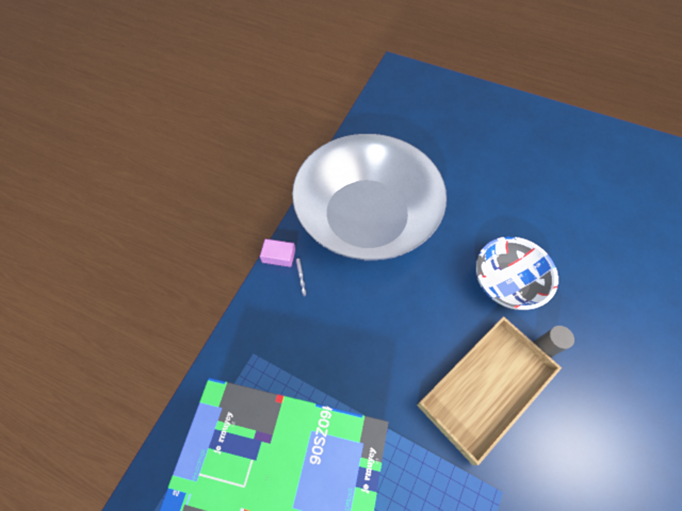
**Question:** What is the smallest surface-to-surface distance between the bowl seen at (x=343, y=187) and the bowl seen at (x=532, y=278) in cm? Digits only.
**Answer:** 7.5

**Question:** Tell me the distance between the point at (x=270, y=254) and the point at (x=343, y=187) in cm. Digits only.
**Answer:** 18.1

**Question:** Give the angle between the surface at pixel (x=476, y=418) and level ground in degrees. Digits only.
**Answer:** 0

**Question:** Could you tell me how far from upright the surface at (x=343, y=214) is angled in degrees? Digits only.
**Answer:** 90

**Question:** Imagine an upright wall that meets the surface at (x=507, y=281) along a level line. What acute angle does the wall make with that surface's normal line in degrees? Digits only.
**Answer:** 0

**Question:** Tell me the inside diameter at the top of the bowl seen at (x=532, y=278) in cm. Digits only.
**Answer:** 10.7

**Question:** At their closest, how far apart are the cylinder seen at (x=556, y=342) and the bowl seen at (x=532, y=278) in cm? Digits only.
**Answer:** 3.5

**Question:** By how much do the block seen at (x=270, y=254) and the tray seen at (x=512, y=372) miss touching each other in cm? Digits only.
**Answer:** 27.3

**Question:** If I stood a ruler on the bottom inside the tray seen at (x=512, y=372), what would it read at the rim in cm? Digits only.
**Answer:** 1.9

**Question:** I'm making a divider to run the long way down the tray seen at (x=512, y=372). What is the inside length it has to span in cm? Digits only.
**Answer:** 16.8

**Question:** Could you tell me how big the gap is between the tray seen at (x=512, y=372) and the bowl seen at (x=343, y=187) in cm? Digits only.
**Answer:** 15.3

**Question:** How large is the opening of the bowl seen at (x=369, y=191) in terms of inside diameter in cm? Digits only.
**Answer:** 23.4

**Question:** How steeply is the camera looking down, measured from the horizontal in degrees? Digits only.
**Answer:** 62

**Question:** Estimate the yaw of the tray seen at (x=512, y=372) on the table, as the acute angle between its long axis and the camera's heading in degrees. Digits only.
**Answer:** 48

